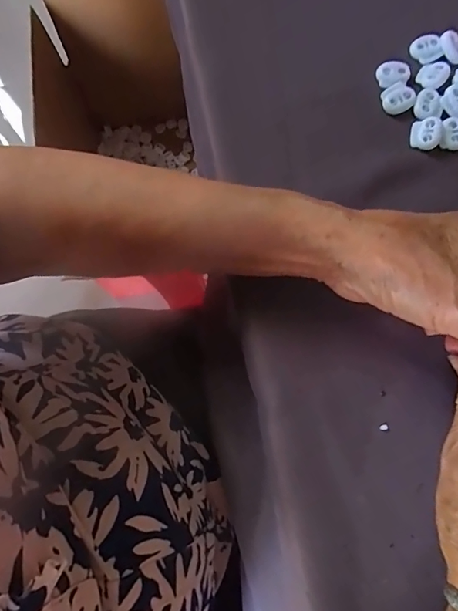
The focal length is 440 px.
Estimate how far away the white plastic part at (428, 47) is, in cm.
31.0
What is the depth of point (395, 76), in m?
0.302
